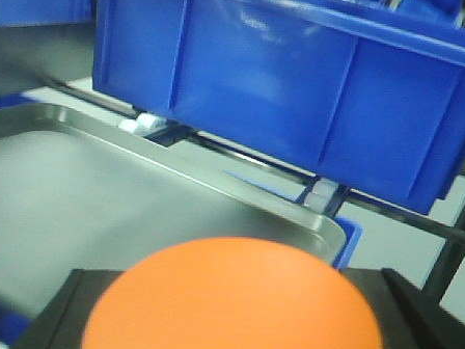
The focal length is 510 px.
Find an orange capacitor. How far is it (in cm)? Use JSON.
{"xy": [226, 336], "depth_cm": 7.6}
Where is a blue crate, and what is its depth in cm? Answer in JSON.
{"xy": [370, 97], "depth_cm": 54.0}
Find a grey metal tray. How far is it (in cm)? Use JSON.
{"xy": [21, 195], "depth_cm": 39.5}
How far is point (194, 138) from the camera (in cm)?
66.9
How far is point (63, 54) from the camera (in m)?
0.772
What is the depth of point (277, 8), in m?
0.539
